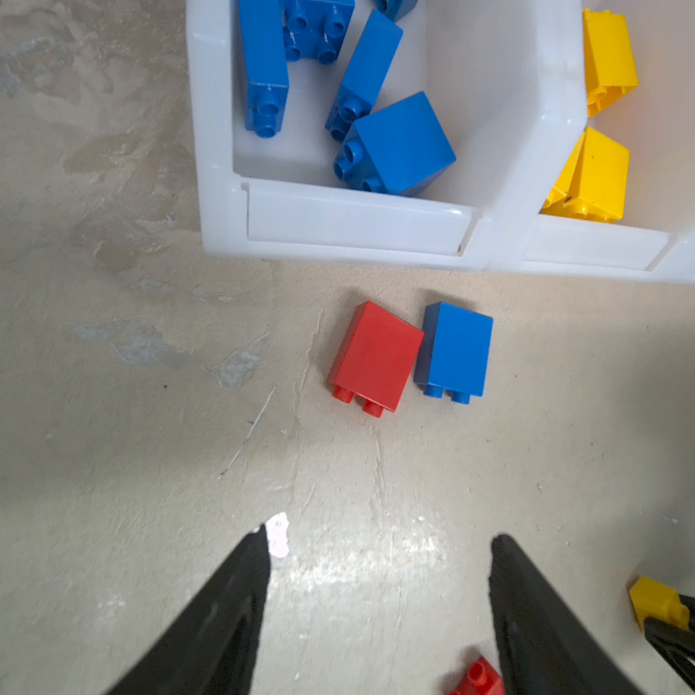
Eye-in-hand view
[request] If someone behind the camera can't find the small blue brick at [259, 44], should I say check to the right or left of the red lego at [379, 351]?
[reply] left
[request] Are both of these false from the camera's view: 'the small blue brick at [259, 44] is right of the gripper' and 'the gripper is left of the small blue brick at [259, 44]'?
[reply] yes
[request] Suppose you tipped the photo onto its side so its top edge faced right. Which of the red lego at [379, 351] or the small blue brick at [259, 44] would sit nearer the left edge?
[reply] the red lego
